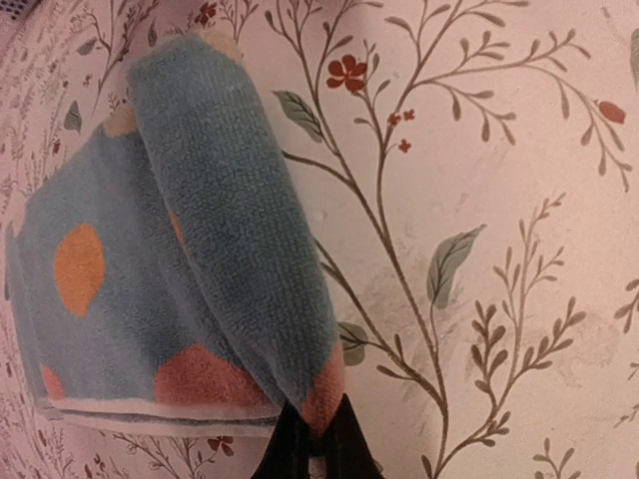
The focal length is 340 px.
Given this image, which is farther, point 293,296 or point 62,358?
point 62,358

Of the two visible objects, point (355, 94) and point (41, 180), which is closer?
point (355, 94)

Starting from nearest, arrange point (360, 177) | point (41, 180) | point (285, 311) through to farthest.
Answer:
point (285, 311), point (360, 177), point (41, 180)

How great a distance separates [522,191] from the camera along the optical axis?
0.09 m

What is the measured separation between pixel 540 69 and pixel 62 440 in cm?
33.2

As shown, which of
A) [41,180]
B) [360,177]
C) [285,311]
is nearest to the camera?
[285,311]

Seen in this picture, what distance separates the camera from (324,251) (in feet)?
0.35

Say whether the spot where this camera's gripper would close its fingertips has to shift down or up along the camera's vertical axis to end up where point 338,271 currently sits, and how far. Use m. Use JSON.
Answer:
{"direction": "up", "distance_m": 0.040}

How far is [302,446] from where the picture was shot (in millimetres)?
69

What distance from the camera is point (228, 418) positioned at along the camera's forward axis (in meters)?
0.11

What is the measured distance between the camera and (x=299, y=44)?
116 mm

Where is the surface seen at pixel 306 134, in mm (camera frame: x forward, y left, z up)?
(112, 4, 34)

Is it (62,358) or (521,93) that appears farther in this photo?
(62,358)

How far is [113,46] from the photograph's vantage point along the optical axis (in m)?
0.17

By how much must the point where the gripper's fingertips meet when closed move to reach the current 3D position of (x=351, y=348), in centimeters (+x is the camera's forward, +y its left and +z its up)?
(0.7, -1.1, 1.7)

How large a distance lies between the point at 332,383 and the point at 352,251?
41 millimetres

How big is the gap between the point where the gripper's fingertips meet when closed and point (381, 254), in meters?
0.05

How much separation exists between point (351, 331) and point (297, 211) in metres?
0.04

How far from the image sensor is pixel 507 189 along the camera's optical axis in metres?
0.09

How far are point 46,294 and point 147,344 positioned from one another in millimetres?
96

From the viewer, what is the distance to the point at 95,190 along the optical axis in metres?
0.14

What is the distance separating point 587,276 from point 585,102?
0.06m

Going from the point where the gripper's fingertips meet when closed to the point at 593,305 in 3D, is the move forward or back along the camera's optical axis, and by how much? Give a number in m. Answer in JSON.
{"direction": "back", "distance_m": 0.018}

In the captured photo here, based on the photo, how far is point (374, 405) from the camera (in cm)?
9.7

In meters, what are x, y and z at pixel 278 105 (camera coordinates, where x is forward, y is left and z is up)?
(0.117, 0.014, 0.047)

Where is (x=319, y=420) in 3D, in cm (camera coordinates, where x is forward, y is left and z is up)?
(7.5, -0.1, -4.6)
